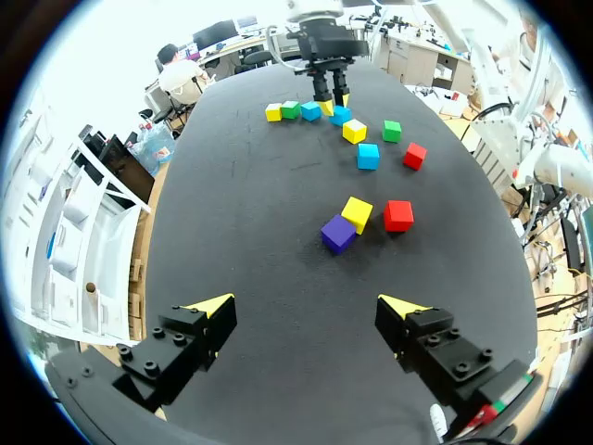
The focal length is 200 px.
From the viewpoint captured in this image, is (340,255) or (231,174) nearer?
(340,255)

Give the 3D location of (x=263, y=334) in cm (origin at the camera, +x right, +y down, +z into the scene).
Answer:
(-4.9, 12.6, 20.2)

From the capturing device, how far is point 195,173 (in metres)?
0.339

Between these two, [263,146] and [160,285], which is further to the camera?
[263,146]

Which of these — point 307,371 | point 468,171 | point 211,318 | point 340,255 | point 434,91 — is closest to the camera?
point 211,318

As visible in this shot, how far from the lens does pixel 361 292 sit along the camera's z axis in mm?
213

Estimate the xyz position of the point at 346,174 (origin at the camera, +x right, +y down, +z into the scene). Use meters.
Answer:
(0.064, -0.081, 0.290)

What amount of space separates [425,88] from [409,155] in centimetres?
211.7

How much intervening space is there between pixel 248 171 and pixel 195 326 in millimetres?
290

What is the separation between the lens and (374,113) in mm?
361

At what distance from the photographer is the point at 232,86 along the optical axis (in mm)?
539

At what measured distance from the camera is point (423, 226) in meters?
0.238

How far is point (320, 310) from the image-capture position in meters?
0.209

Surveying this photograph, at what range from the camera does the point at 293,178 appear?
0.977ft

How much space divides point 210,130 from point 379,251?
0.465m

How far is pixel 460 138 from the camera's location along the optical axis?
52.73 inches

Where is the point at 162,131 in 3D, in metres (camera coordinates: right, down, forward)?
(-1.446, -0.971, 1.404)

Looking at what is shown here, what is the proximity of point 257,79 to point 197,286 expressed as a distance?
67.9cm

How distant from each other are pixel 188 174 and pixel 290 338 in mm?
356

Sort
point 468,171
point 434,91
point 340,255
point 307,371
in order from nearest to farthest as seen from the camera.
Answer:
point 307,371, point 340,255, point 468,171, point 434,91

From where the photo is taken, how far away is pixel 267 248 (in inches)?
9.86

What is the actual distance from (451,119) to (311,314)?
2.470 meters

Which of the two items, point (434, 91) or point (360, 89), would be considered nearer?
point (360, 89)
